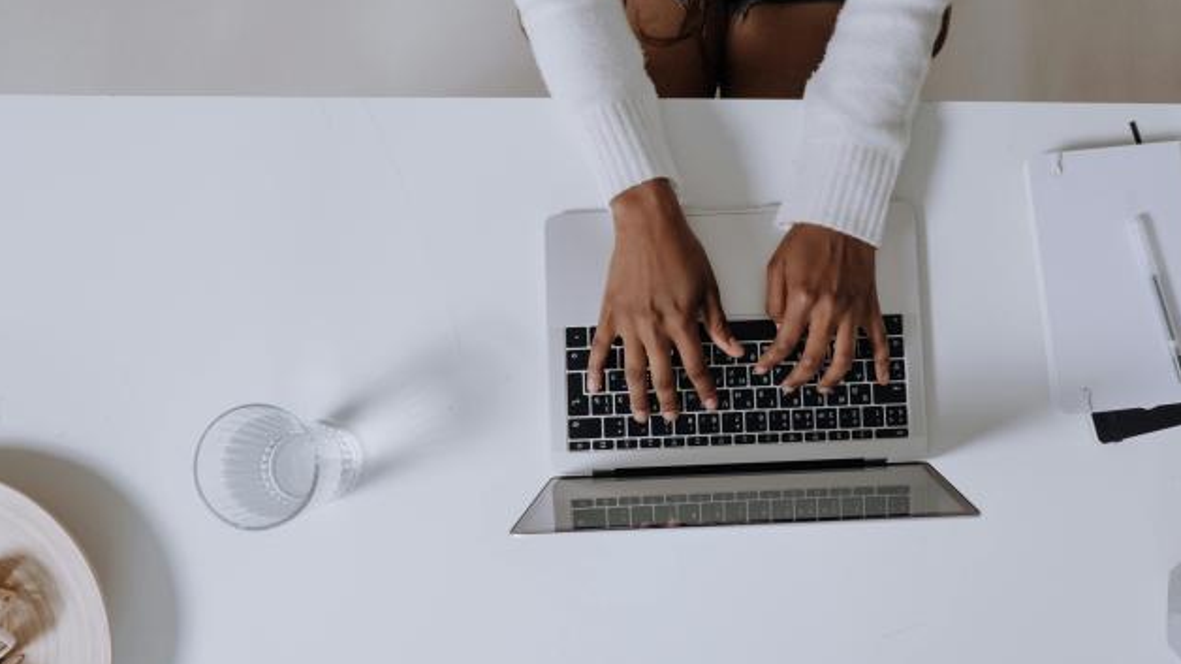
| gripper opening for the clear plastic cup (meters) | 0.094 |
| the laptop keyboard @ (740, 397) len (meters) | 0.265 |
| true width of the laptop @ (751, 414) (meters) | 0.294 |
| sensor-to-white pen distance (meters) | 0.831 |
